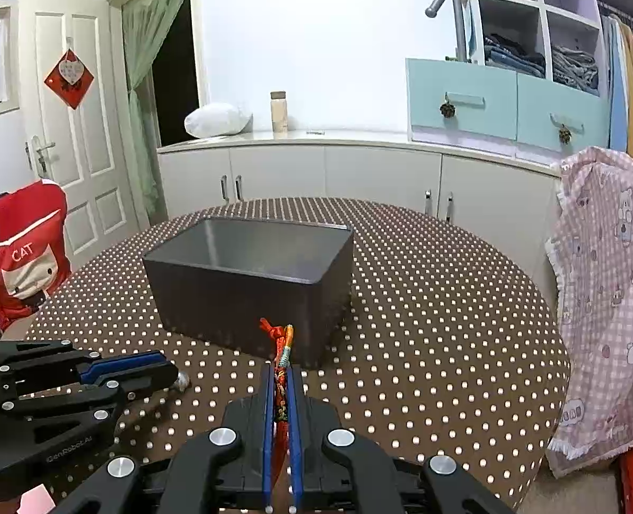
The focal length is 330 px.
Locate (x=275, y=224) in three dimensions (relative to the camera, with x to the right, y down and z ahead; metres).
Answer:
(-0.034, -0.027, 0.273)

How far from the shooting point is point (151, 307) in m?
0.278

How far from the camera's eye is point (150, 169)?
2270mm

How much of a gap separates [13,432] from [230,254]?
17.2 centimetres

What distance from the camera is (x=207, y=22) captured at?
139.6 centimetres

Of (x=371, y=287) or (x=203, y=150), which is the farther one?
(x=203, y=150)

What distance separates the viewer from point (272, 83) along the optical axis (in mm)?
1451

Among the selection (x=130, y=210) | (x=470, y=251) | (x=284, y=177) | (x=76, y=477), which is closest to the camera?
(x=76, y=477)

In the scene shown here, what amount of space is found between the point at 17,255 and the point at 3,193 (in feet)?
2.187

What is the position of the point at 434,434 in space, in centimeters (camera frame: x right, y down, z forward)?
(7.1, 9.9, 16.0)

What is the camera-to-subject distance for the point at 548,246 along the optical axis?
0.851 m

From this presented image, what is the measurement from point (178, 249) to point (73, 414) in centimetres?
14.8

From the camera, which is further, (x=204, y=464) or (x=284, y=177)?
(x=284, y=177)

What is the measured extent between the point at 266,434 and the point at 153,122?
2.777 metres

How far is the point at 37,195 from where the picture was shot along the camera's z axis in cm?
76.9

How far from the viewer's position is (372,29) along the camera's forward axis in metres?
1.176

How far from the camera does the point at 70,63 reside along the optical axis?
133.0 cm

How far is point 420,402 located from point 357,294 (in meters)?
0.127

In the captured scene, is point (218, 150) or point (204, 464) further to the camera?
point (218, 150)

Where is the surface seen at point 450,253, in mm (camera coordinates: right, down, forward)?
(163, -8, 374)

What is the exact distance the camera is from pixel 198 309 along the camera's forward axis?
0.723 ft

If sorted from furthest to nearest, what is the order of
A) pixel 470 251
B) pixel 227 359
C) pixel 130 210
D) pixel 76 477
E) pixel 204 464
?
pixel 130 210 > pixel 470 251 > pixel 227 359 > pixel 76 477 > pixel 204 464

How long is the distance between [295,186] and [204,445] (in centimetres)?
111.1
